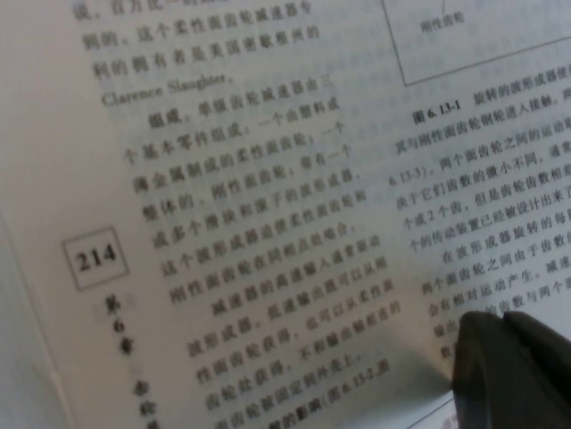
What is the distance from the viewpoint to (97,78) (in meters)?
0.10

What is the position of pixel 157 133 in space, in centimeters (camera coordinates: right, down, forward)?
(-2.4, -1.7, 10.2)

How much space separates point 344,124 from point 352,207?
0.71 inches

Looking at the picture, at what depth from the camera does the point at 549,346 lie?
0.312 ft

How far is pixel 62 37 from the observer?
0.10 metres

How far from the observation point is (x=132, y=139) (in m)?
0.10

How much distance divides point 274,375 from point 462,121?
0.235 feet

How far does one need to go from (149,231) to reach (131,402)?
1.23 inches

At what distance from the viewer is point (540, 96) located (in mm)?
133

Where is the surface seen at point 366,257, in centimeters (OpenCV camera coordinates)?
(1.8, 0.8, 11.6)

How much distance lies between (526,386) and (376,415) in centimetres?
4.1

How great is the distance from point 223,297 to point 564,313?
86mm

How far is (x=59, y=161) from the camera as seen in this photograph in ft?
0.32

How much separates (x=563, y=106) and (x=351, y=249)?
2.68 inches

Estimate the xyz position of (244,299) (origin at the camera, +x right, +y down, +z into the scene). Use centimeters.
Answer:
(-0.7, 1.5, 10.6)

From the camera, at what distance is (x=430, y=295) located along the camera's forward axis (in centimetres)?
12.1

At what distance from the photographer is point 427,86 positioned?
0.12 meters

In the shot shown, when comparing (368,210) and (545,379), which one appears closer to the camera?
(545,379)

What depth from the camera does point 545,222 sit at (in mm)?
132
